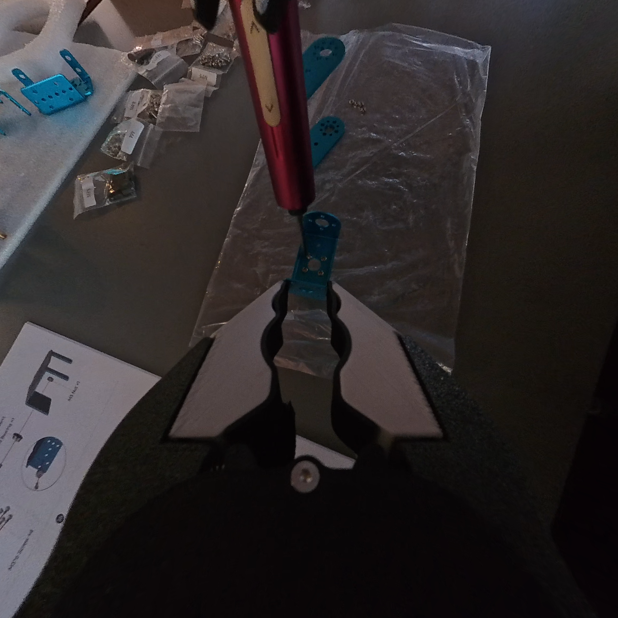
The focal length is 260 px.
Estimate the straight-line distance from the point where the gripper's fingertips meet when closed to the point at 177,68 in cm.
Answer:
28.3

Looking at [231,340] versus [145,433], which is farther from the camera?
[231,340]

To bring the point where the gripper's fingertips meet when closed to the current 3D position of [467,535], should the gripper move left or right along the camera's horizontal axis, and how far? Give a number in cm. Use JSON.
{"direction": "right", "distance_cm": 2.7}

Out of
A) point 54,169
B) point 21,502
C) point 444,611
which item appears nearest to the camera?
point 444,611

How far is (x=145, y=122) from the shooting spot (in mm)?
236

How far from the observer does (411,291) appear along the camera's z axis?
0.178 m

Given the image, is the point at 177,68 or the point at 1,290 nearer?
the point at 1,290

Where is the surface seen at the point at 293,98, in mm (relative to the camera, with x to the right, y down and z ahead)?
(-5, -73, 90)

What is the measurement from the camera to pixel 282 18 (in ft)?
0.226

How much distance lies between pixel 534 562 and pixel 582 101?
30.6 cm

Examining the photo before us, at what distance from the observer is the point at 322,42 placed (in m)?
0.168

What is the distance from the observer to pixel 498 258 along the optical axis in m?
0.176

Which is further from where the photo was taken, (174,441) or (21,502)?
(21,502)

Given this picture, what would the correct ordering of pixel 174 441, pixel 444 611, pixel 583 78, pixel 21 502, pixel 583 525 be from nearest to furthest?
pixel 444 611 → pixel 174 441 → pixel 583 525 → pixel 21 502 → pixel 583 78

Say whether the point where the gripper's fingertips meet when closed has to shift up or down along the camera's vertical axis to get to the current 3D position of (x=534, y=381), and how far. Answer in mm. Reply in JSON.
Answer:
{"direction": "down", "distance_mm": 58}

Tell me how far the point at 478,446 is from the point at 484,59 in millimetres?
309

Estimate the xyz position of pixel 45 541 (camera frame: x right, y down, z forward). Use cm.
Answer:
(-16.6, 14.7, 16.3)

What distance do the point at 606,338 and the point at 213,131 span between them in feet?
1.086

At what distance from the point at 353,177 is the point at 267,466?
214mm

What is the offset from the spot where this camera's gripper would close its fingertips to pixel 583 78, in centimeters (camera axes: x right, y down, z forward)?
(21.5, -16.6, 5.1)

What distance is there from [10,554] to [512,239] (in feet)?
1.266

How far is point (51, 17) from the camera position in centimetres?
27.7

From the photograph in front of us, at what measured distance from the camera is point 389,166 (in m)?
0.205

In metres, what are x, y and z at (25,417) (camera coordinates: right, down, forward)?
(-0.205, 0.079, 0.188)

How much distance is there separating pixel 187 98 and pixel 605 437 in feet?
1.315

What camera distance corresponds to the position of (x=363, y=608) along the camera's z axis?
0.037 m

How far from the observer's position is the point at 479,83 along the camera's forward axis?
21.4 centimetres
